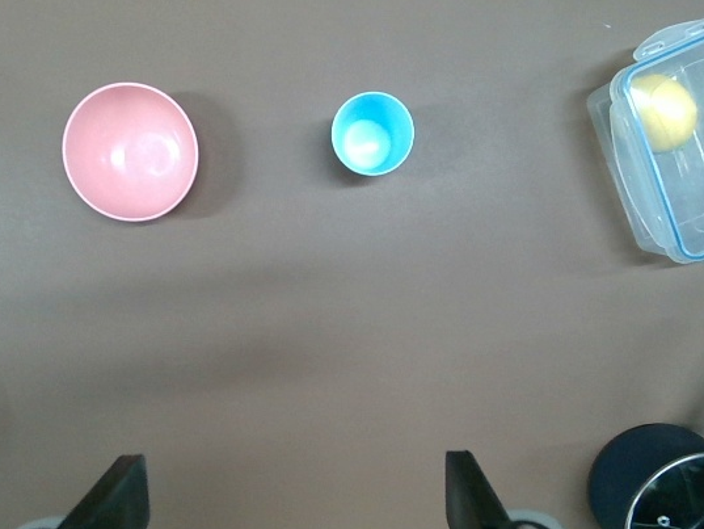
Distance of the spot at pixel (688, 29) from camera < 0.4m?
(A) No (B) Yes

(A)

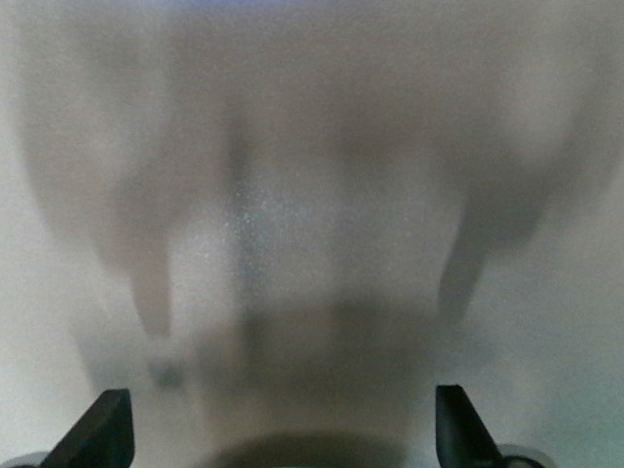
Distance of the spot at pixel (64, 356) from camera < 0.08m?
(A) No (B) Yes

(A)

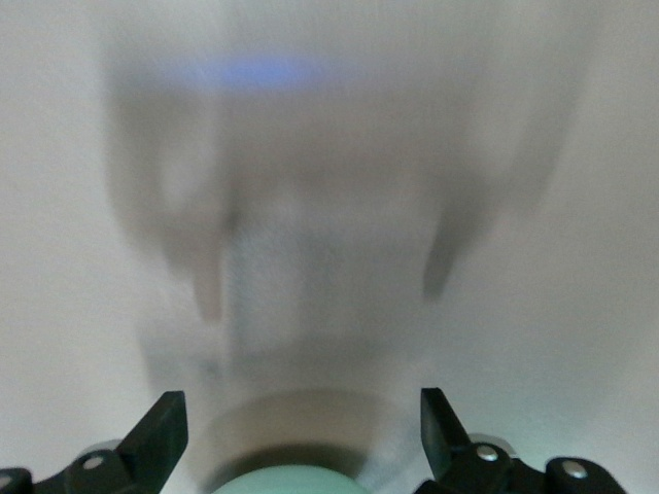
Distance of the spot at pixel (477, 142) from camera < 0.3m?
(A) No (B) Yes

(B)

